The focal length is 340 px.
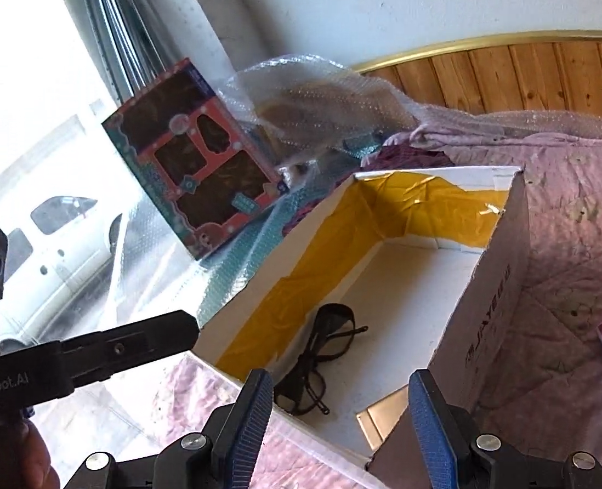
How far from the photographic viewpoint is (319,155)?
0.856 m

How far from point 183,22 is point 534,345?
1140mm

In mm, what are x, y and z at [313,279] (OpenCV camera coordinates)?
(15, 42, 410)

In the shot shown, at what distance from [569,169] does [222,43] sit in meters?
0.886

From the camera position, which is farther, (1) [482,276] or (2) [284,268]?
(2) [284,268]

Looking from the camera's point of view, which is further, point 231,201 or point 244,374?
point 231,201

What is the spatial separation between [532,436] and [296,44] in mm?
986

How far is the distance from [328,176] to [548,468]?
30.89 inches

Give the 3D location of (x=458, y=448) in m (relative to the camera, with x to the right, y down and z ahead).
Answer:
(0.038, 0.049, 0.065)

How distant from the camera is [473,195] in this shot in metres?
0.341

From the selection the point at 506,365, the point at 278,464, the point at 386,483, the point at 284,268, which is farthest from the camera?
the point at 284,268

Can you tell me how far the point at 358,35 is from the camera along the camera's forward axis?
706mm

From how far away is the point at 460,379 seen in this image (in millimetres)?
196

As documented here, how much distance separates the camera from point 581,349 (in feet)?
0.708

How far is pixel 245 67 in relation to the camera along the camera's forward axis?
2.856 feet

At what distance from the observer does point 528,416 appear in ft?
0.656

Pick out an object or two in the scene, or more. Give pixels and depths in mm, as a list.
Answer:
- toy carton [193,173]: 810 mm
- gold box [385,417]: 225 mm
- white cardboard box [500,283]: 238 mm

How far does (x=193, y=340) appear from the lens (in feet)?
0.490
